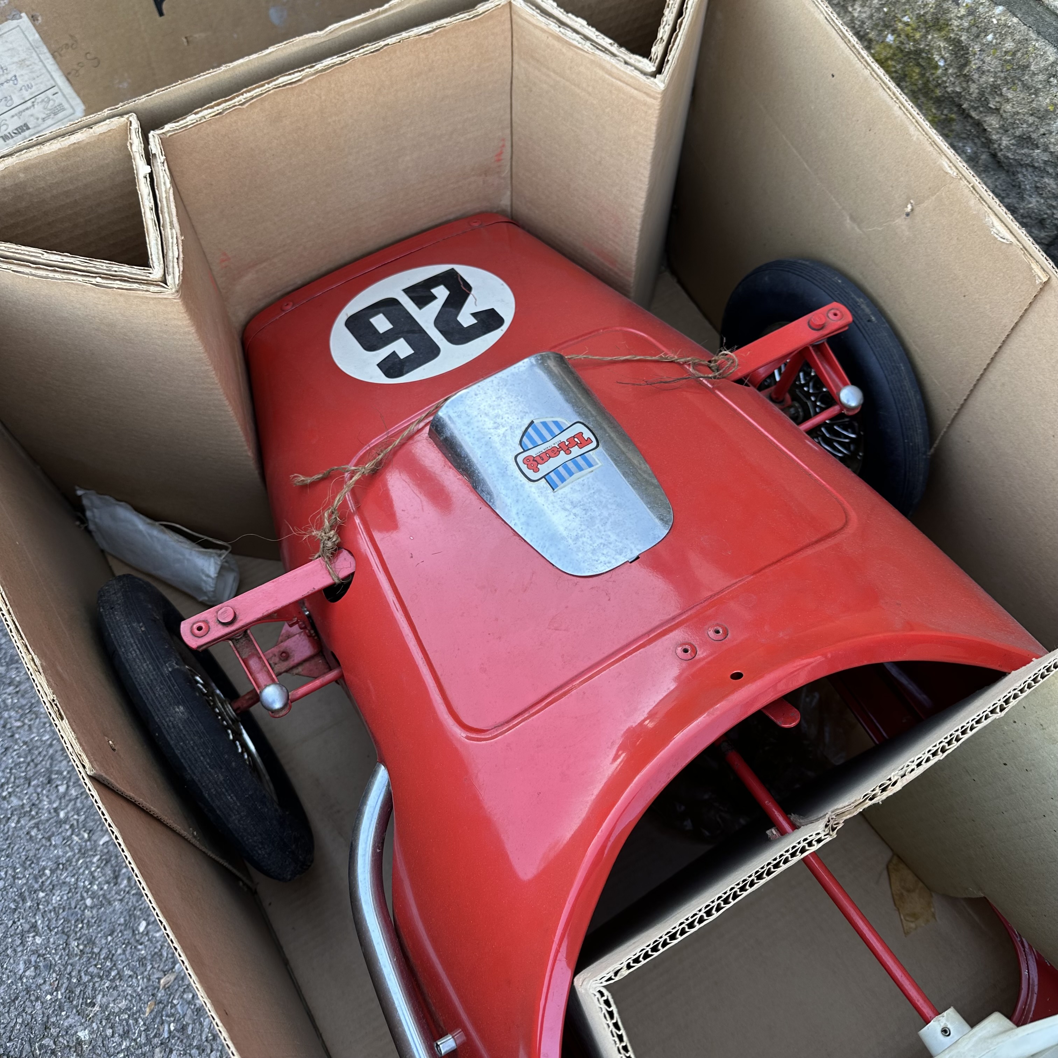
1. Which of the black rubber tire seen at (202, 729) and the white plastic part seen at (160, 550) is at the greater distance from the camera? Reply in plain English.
Of the black rubber tire seen at (202, 729) and the white plastic part seen at (160, 550), the one farther from the camera is the white plastic part.
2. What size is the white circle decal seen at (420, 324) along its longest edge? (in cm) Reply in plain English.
Based on the photo, the length of the white circle decal seen at (420, 324) is estimated at 15.2cm.
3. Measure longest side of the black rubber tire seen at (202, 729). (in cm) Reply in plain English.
The object referred to as the black rubber tire seen at (202, 729) is roughly 25.4cm long.
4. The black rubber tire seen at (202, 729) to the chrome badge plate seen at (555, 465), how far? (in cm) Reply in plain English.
The segment joining the black rubber tire seen at (202, 729) and the chrome badge plate seen at (555, 465) has a length of 31.3cm.
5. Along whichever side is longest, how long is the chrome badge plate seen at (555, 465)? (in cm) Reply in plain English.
The longest side of the chrome badge plate seen at (555, 465) is approximately 16.6cm.
